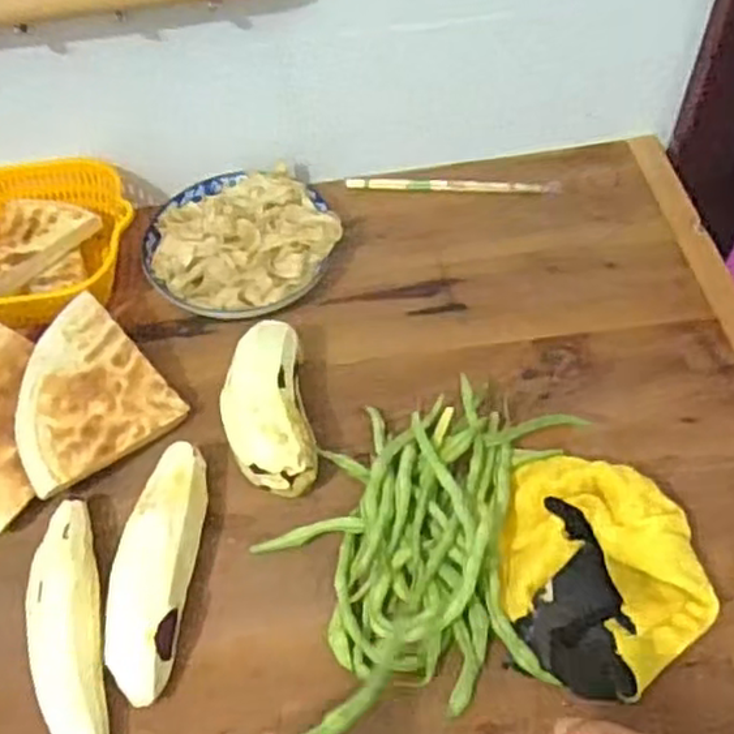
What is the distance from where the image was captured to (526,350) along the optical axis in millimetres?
741

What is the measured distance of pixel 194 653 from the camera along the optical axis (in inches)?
23.25

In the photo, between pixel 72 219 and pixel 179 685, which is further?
pixel 72 219

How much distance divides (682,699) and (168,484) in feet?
1.227

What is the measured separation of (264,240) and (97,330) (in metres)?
0.173

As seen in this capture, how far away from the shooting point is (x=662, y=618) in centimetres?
57.7

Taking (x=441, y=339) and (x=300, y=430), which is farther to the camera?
(x=441, y=339)

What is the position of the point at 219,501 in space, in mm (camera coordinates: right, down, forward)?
(-113, 103, 650)

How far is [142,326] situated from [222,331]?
7.2 cm

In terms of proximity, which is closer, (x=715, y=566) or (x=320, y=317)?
(x=715, y=566)

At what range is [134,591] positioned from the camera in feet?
1.876

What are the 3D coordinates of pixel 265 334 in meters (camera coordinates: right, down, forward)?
(-0.081, -0.026, 0.680)

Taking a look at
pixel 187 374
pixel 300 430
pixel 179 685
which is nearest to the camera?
pixel 179 685

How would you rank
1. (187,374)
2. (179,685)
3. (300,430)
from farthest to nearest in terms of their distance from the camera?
(187,374), (300,430), (179,685)

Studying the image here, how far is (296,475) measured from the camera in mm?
621

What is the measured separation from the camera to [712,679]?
56.6 centimetres

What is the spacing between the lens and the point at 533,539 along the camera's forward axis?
24.35 inches

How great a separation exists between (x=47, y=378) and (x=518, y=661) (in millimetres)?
402

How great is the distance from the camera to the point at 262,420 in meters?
0.634

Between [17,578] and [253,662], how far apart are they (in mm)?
180

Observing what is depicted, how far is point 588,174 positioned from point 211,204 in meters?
0.373

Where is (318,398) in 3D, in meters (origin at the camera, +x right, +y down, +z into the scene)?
(-0.040, 0.026, 0.705)

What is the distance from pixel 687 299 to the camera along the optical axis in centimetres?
75.2
